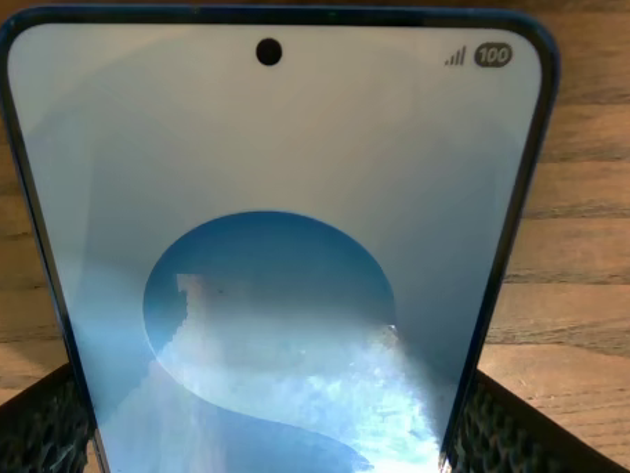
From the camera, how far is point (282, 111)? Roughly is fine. 6 cm
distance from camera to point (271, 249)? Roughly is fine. 7 cm
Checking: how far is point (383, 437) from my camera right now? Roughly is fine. 9 cm
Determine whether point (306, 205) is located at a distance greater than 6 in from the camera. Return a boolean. False
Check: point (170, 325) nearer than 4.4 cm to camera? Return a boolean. False
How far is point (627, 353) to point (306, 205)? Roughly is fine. 8 cm
